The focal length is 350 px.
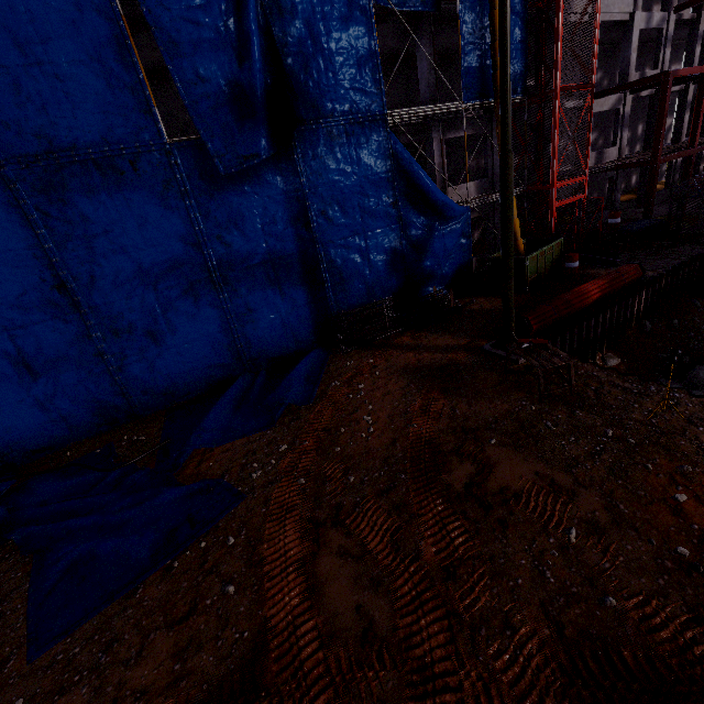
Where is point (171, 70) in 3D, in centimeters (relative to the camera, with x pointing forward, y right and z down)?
(986, -507, -787)

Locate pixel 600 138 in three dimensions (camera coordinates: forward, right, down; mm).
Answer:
(28531, 20106, -17342)

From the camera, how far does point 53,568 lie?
7066 mm

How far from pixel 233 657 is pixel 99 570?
11.7 feet

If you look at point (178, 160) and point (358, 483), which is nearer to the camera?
point (358, 483)

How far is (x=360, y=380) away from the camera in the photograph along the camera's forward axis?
460 inches

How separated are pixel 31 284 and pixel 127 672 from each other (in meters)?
10.00

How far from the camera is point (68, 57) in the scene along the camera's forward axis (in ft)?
29.8

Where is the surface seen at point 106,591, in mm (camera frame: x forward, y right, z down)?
(6465, -4515, 4394)

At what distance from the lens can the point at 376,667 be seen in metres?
4.73

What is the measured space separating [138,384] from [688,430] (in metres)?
15.0

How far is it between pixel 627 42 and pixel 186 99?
27.0m

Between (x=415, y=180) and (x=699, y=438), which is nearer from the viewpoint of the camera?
(x=699, y=438)

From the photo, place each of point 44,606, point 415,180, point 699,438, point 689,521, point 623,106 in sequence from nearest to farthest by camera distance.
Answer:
point 689,521 < point 44,606 < point 699,438 < point 415,180 < point 623,106

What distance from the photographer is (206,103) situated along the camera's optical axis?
34.1 feet

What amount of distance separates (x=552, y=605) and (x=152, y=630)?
6.18 m

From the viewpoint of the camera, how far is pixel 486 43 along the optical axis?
14.7 metres

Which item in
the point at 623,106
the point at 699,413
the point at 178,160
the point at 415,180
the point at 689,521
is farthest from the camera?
the point at 623,106

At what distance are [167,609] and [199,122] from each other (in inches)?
477

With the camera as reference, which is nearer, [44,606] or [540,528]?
[540,528]

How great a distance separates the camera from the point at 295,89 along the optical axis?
11758 mm

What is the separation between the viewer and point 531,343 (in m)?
9.15

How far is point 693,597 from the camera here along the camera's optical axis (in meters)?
4.68
